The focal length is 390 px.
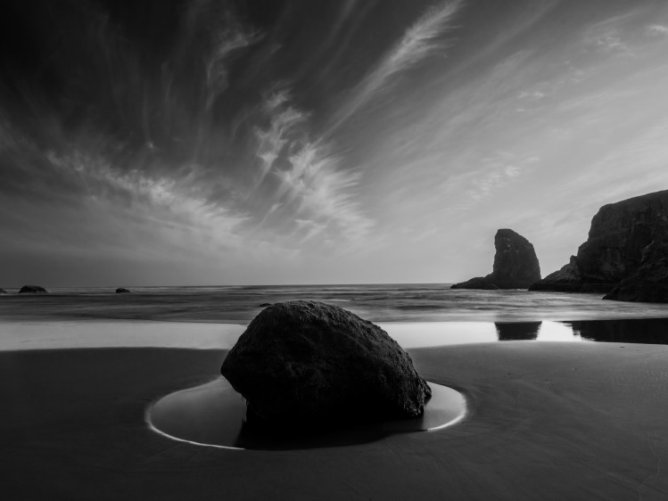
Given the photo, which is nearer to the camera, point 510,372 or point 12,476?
point 12,476

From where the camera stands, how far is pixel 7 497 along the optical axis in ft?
7.77

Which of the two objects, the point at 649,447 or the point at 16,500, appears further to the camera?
the point at 649,447

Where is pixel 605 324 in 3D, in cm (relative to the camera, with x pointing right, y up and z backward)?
(910, -248, -1306)

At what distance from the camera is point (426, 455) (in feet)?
9.99

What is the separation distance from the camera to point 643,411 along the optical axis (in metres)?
3.98

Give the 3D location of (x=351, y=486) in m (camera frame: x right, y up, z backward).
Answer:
(0.12, -1.58, -2.57)

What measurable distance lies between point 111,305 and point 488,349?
92.6 ft

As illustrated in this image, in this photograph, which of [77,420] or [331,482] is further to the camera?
[77,420]

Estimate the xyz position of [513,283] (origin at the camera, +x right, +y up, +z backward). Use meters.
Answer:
(33.33, -6.12, -72.18)

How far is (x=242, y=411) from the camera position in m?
4.23

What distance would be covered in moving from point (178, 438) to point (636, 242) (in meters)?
56.3

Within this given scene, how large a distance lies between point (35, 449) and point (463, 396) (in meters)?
4.36

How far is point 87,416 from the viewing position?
3982 mm

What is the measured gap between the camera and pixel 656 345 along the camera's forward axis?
8.08 metres

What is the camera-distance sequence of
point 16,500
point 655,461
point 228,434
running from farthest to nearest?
point 228,434
point 655,461
point 16,500

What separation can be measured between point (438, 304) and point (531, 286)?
36.1 metres

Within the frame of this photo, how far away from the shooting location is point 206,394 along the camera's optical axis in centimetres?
493

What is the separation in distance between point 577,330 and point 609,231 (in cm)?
4709

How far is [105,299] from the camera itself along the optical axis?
3747 centimetres

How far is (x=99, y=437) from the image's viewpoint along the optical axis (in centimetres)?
342

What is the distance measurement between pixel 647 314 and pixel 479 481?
60.8 feet

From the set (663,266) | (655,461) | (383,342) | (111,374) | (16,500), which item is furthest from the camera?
(663,266)
